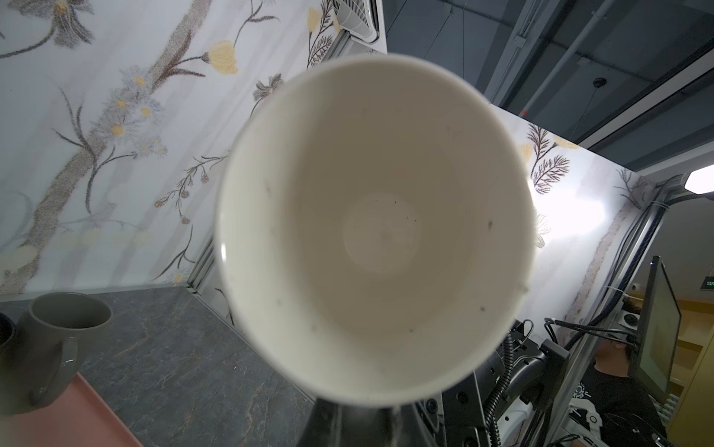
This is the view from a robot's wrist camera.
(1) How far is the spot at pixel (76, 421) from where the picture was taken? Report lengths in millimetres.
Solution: 334 millimetres
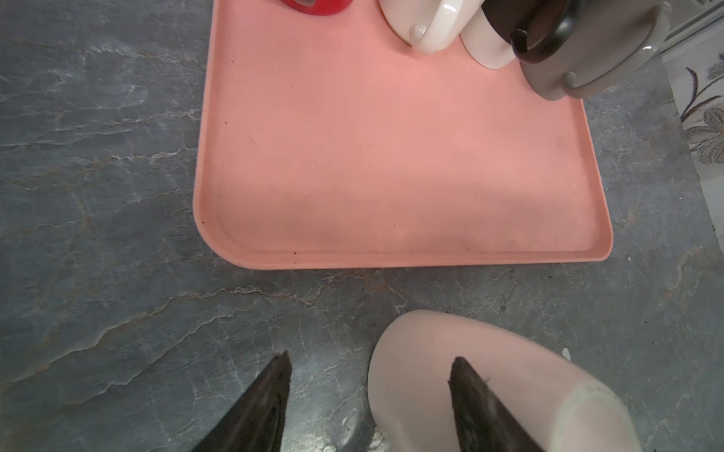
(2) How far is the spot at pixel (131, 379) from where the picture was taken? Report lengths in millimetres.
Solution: 119 millimetres
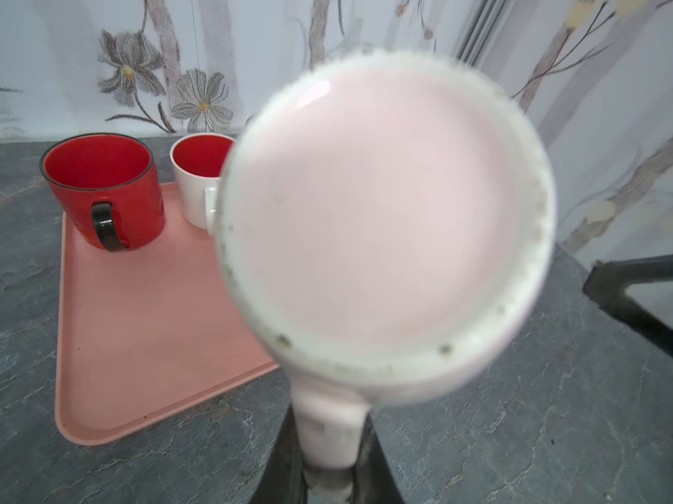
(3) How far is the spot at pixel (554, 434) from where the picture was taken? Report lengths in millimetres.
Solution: 308 millimetres
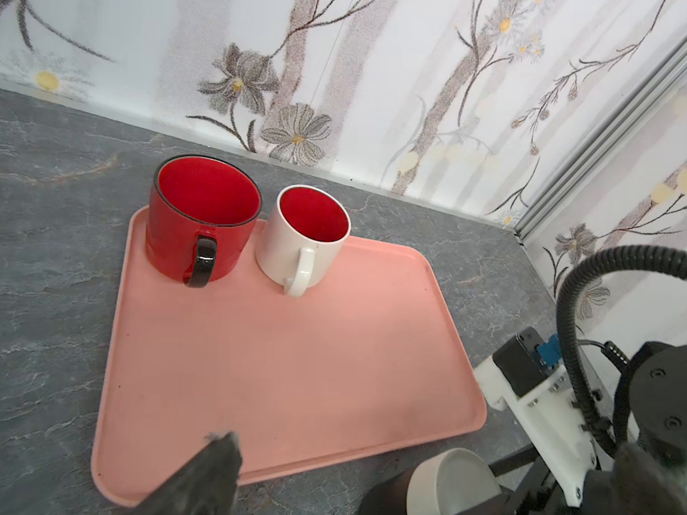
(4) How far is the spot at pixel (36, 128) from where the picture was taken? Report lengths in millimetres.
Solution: 456 millimetres
